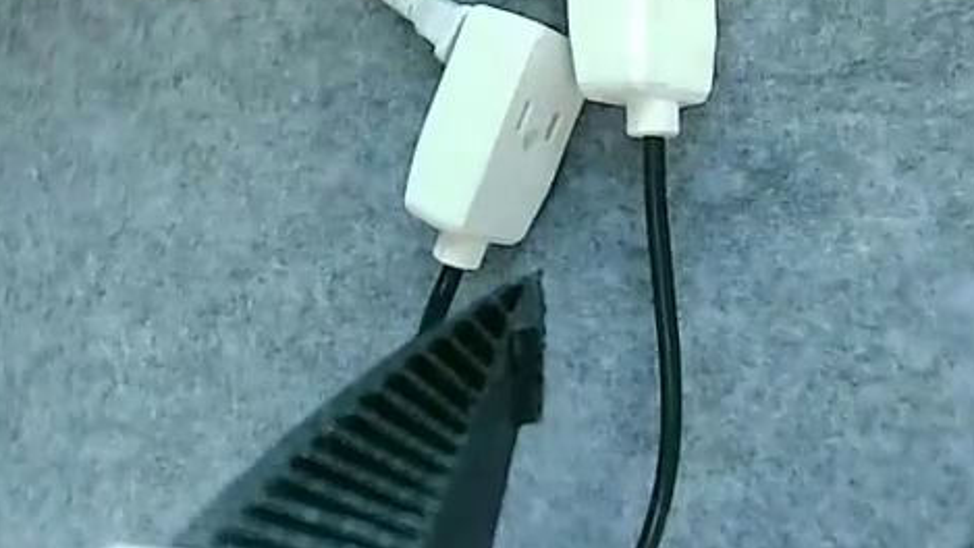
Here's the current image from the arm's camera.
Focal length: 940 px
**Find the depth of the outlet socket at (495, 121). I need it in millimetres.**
Approx. 186mm.

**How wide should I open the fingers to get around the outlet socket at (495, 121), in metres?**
Approx. 0.031m.

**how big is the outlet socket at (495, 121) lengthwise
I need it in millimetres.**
Approx. 54mm.

